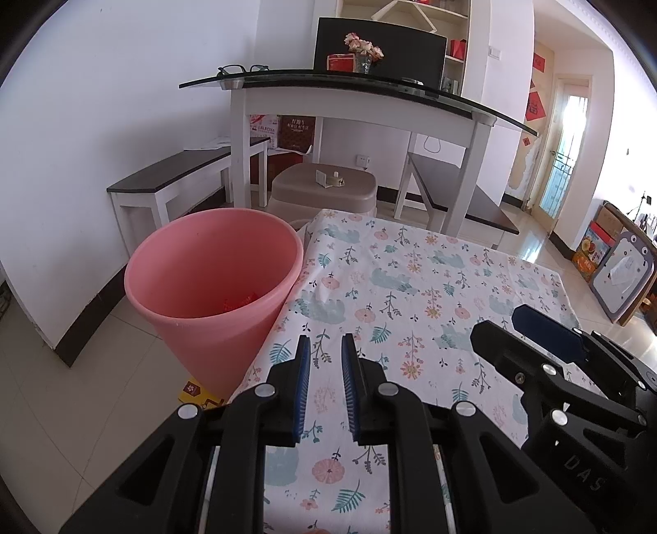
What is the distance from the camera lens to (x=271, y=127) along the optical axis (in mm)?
1415

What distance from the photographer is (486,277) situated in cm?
35.3

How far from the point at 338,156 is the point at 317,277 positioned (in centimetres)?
157.6

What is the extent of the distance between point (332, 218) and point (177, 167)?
739 millimetres

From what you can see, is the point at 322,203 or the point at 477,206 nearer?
the point at 322,203

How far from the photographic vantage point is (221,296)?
39.9 centimetres

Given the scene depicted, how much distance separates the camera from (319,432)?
0.171m

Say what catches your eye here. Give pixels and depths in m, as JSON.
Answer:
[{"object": "beige stool", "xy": [325, 191], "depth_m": 0.571}, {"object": "pink bin", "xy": [214, 288], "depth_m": 0.389}, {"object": "floral tablecloth", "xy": [431, 296], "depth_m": 0.307}, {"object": "yellow scrap", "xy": [193, 390], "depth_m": 0.365}]

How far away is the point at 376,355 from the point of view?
0.769ft

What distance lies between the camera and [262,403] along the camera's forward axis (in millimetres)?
71

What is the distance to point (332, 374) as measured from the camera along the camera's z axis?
215mm

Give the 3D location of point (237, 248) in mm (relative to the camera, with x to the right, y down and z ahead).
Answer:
(-136, -48, 366)

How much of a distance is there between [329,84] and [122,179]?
2.793 ft

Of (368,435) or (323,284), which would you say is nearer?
(368,435)

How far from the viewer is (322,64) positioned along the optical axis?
102.1cm

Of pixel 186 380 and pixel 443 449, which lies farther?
pixel 186 380

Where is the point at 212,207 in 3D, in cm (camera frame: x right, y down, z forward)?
(-70.1, -44.3, 140.3)

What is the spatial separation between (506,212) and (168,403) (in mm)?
3171
